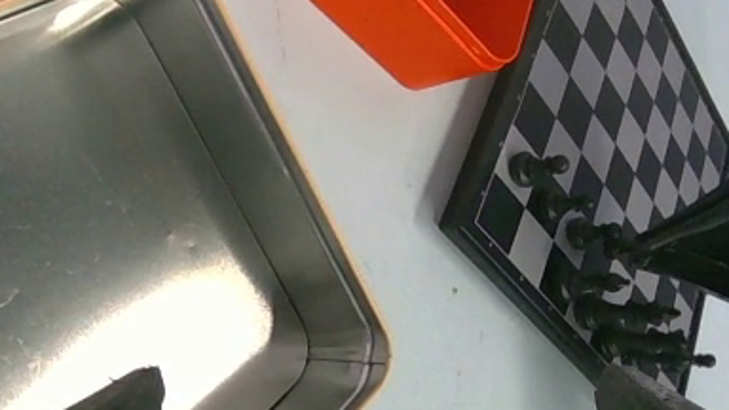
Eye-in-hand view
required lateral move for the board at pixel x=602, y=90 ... right
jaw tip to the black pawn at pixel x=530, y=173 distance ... 30.1 cm
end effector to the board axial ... 34.6 cm
